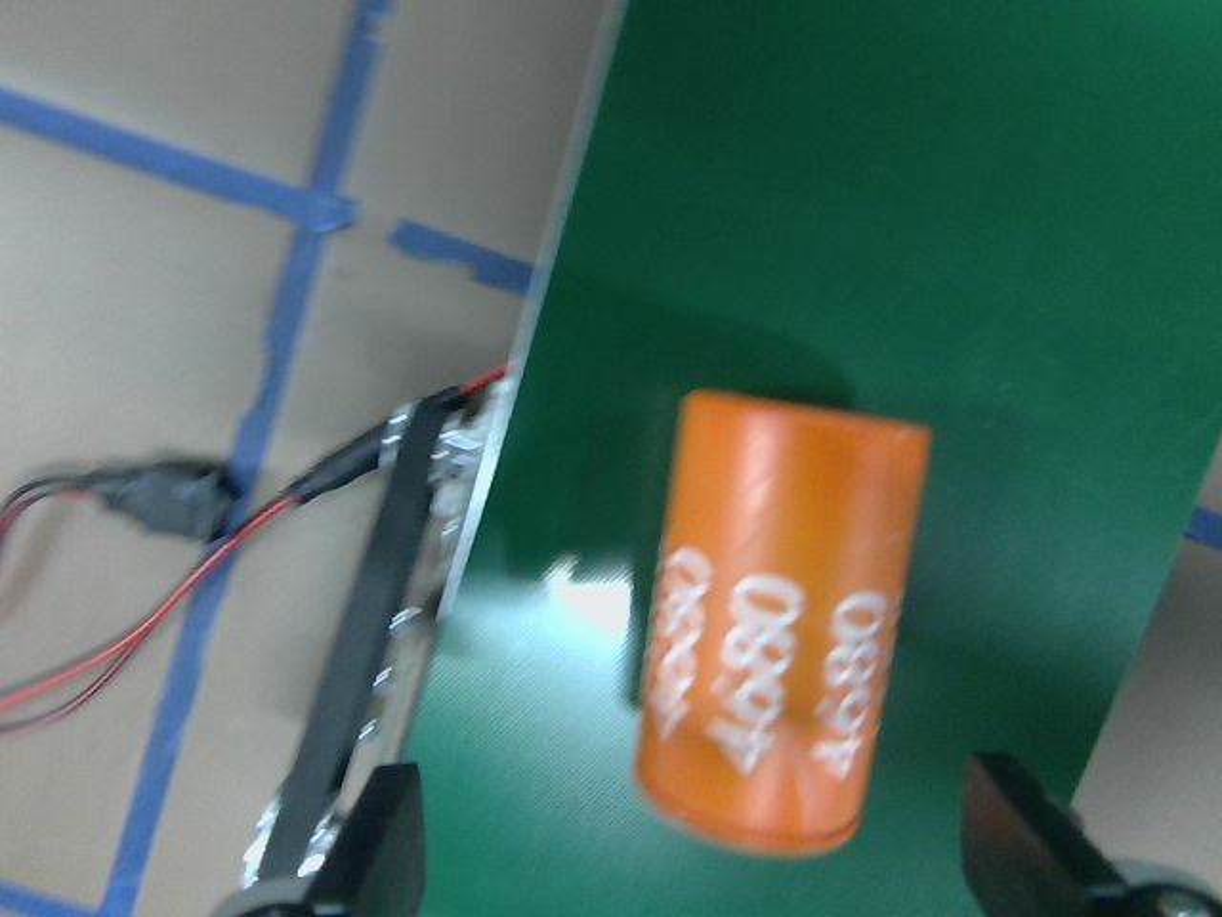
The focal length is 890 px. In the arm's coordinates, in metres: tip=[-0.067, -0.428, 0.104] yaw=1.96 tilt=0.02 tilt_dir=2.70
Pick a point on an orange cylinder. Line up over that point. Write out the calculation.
Orange cylinder: pixel (795, 497)
Where the gripper would land: (680, 757)
Gap right in the image ≈ 0.021 m
Gap up in the image ≈ 0.050 m
Image right, in the arm's axes = (cos(yaw), sin(yaw)) = (cos(1.96), sin(1.96)) = (-0.379, 0.925)
Image up, in the arm's axes = (-sin(yaw), cos(yaw)) = (-0.925, -0.379)
Move = gap right × image right + gap up × image up = 0.021 × (-0.379, 0.925) + 0.050 × (-0.925, -0.379) = (-0.054, 0.000) m
New position = tip + move = (-0.067, -0.428) + (-0.054, 0.000) = (-0.121, -0.428) m
Distance to move = √((-0.054)² + 0.000²) = 0.054 m
Lined up before the move (within 0.02 m)? 0.054 ≥ 0.02, so no
